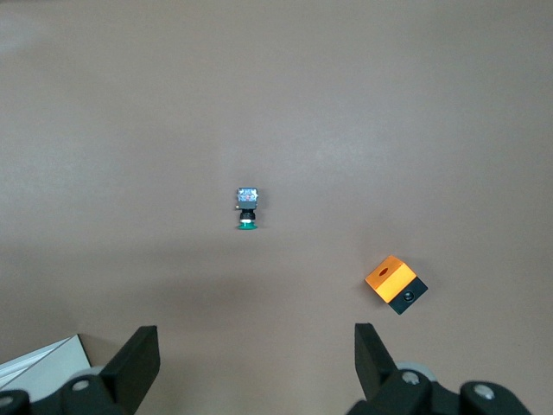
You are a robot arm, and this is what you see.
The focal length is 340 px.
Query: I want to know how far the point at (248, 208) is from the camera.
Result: 625 millimetres
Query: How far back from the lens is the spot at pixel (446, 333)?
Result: 666 millimetres
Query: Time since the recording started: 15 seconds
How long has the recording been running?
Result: 15 seconds
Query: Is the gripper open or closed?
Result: Open
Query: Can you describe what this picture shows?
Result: The view shows a plain greyish-beige surface with a few small things on it. Near the middle is a little item with a clear or silvery block, a black part and a green end, and to the right is an orange and black block. Dark gripper parts reach in along the bottom, and a white object shows in the lower left corner.
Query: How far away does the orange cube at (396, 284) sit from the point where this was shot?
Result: 587 millimetres
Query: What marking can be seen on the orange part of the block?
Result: It has a small dark oval spot on it.
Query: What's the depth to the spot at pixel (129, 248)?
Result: 656 millimetres
